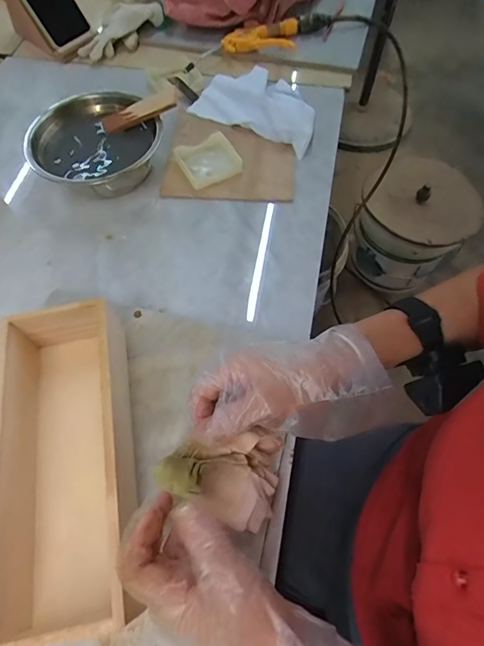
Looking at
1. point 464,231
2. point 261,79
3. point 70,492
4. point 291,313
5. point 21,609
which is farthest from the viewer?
point 464,231

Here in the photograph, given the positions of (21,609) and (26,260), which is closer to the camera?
(21,609)

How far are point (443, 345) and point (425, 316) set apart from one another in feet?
0.09

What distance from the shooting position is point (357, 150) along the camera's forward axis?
1647 millimetres

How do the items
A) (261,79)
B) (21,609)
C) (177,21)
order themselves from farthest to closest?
1. (177,21)
2. (261,79)
3. (21,609)

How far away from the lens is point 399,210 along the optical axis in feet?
3.56

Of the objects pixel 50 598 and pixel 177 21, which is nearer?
pixel 50 598

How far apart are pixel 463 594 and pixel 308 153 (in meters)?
0.53

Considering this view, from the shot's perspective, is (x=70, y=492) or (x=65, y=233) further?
(x=65, y=233)

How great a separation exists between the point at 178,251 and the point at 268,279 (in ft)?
0.40

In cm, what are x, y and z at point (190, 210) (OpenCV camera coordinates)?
(-6.9, -15.0, 53.4)

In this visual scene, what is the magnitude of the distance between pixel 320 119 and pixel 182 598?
0.60m

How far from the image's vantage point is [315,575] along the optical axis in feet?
1.43

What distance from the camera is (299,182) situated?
55.6 cm

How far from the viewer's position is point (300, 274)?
1.593 ft

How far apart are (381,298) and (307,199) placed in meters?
0.88

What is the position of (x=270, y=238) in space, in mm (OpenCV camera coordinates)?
(36, -106, 506)

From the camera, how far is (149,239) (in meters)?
0.52

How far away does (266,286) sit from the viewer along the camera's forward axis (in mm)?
474

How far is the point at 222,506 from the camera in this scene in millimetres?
294

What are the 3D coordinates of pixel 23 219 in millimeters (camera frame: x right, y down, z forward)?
(-300, -142, 550)

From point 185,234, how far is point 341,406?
32.7 cm

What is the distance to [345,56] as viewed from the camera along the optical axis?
769 millimetres
